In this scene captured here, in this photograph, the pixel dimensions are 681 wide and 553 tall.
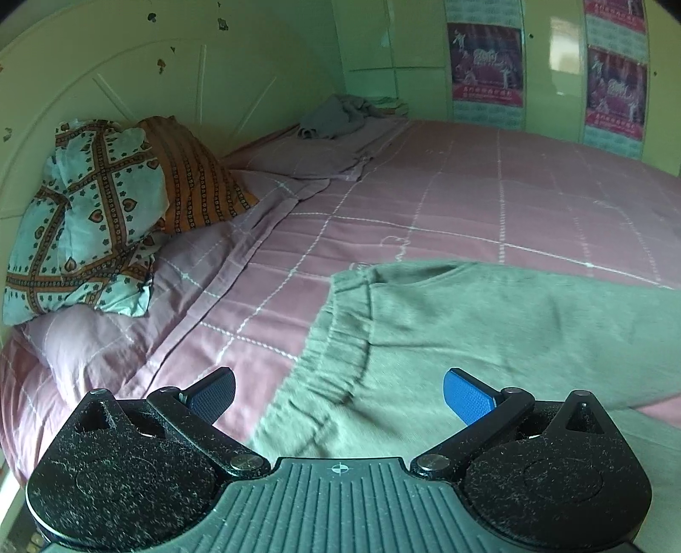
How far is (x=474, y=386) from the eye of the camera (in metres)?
0.109

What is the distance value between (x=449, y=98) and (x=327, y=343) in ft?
5.290

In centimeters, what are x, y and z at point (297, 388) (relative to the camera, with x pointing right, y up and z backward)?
(-4.1, -9.2, -29.7)

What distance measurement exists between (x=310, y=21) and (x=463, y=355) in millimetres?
1543

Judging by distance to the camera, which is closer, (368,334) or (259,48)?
(368,334)

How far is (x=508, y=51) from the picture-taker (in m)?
1.078

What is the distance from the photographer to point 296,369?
12.47 inches

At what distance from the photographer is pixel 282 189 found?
2.011ft

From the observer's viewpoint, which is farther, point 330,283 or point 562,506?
point 330,283

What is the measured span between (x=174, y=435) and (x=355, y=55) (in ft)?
6.148

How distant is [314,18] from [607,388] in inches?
66.40

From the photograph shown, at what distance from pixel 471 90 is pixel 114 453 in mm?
1809

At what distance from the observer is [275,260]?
1.596ft

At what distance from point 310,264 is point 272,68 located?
933mm

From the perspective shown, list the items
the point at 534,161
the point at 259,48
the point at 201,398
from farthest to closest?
the point at 259,48
the point at 534,161
the point at 201,398

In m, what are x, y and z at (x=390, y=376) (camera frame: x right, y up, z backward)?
(0.046, -0.078, -0.291)

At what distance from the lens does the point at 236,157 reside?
85.0 centimetres

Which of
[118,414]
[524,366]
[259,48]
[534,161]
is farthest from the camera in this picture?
[259,48]

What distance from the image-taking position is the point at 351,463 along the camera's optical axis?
2.44 inches

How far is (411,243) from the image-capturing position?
450 mm

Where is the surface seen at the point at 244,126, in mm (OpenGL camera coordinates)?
(-307, 531, -898)

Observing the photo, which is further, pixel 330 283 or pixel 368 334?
pixel 330 283

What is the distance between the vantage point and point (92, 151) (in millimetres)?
403
